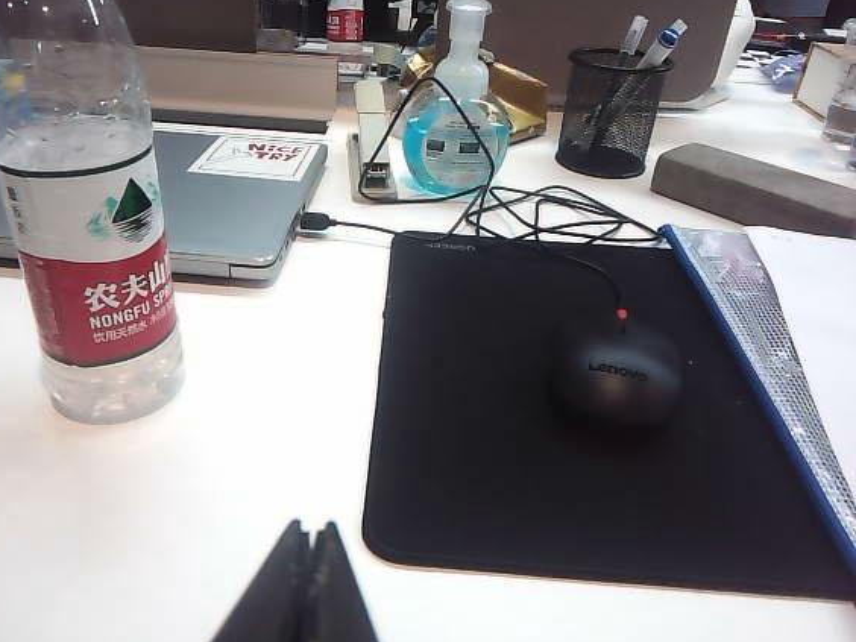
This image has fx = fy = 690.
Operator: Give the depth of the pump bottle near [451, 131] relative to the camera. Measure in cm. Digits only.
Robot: 55.6
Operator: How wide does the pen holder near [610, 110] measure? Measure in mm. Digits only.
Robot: 79
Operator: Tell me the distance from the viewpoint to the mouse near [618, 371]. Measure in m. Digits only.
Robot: 0.330
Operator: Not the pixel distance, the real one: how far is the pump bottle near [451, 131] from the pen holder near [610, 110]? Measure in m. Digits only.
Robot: 0.164
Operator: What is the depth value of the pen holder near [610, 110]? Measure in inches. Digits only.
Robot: 24.3
